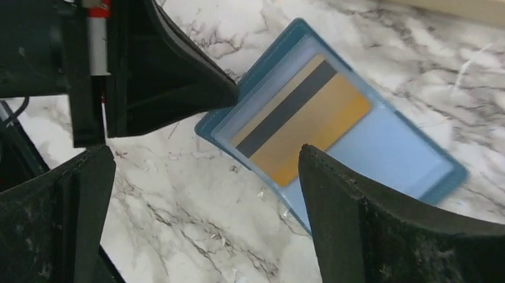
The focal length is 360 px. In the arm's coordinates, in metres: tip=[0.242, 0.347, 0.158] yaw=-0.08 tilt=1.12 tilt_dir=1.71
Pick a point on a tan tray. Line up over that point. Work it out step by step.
Tan tray: at (502, 11)
Where the gripper would land: (280, 164)
Error right in the image: about 0.138 m
Error up in the image: about 0.083 m
Image right, in the arm's axes = (cos(yaw), sin(yaw)) = (cos(-0.08), sin(-0.08)) = (0.997, -0.080)
Image up, in the arm's axes = (-sin(yaw), cos(yaw)) = (0.080, 0.997)
Move = error right * image right + error up * image up = 0.138 * (0.997, -0.080) + 0.083 * (0.080, 0.997) = (0.144, 0.072) m
Target = tip + move = (0.242, 0.347) + (0.144, 0.072) = (0.386, 0.419) m
Length of the move = sqrt(0.144^2 + 0.072^2) = 0.161 m
Lined up before moving (within 0.02 m)? 0.161 >= 0.02, so no
